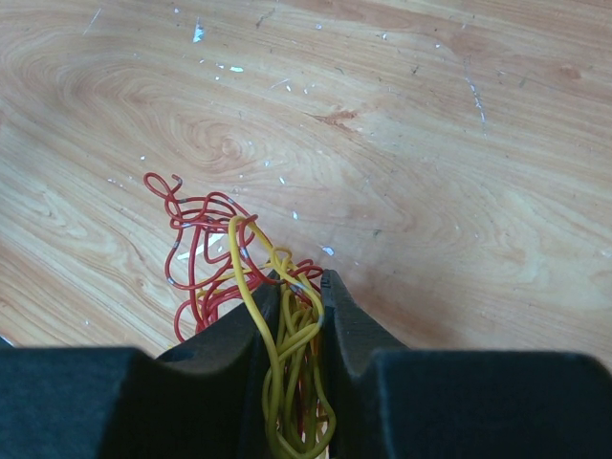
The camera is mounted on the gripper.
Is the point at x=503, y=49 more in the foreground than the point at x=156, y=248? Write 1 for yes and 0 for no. 1
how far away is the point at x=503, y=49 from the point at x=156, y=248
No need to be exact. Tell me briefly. About 0.21 m.
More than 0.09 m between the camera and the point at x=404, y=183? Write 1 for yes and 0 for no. 1
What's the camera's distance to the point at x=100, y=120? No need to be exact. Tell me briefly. 0.27 m from the camera.
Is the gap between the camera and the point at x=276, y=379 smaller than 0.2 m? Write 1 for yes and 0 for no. 1
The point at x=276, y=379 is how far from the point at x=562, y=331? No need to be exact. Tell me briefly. 0.14 m
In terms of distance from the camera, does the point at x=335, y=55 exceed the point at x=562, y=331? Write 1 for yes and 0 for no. 1
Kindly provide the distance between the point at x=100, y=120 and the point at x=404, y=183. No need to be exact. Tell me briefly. My estimate is 0.20 m.
